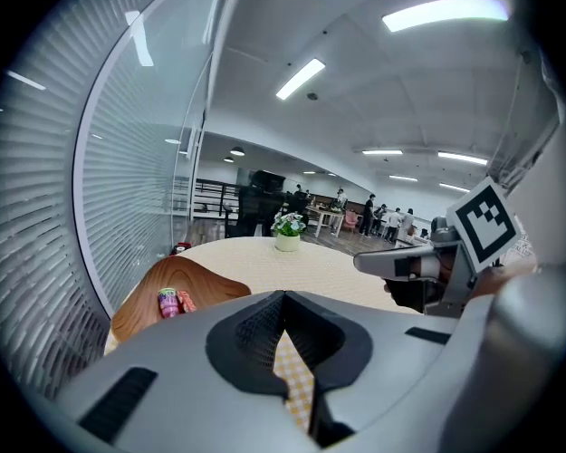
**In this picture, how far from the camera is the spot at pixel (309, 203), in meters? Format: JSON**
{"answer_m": 3.539}

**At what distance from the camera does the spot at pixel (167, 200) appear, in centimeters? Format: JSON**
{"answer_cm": 90.5}

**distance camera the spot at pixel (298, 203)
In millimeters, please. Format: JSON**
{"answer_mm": 3210}

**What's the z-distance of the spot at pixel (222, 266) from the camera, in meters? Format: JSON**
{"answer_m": 0.431}

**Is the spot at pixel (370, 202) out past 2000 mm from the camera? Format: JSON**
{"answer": true}

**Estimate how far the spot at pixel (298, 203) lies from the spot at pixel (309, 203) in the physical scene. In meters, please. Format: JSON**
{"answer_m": 0.467}

